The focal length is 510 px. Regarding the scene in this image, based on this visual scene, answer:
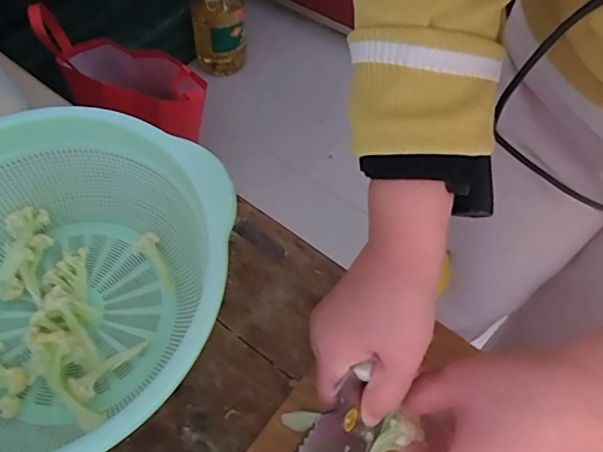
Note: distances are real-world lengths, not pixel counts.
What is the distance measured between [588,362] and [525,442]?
0.054 m

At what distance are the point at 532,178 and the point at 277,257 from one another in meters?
0.242

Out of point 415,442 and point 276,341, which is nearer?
point 415,442

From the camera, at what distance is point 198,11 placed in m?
1.462

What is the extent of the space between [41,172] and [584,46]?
0.438 meters

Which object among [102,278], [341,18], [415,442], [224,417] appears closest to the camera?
[415,442]

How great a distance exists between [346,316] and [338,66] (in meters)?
1.511

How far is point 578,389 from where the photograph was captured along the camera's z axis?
11.39 inches

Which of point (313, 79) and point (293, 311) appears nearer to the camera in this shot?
point (293, 311)

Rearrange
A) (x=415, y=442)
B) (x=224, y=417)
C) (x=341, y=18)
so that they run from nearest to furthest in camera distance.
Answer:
(x=415, y=442) < (x=224, y=417) < (x=341, y=18)

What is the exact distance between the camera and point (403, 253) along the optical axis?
1.052 ft

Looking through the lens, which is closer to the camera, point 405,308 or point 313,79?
point 405,308

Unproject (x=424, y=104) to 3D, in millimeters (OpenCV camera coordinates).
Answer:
(71, -72, 301)

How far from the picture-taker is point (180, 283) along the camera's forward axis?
464mm

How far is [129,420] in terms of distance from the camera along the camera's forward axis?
1.012ft

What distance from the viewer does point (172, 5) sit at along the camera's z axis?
1.419 metres

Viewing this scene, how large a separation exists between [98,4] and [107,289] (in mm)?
978

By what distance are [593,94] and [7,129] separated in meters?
0.448

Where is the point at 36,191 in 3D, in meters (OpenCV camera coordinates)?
(-0.255, -0.033, 0.466)

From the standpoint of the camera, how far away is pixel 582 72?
0.332 m

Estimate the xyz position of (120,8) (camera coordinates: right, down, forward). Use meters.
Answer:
(-0.476, -0.571, 1.251)

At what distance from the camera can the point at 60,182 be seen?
46.7 cm

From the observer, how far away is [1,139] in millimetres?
416
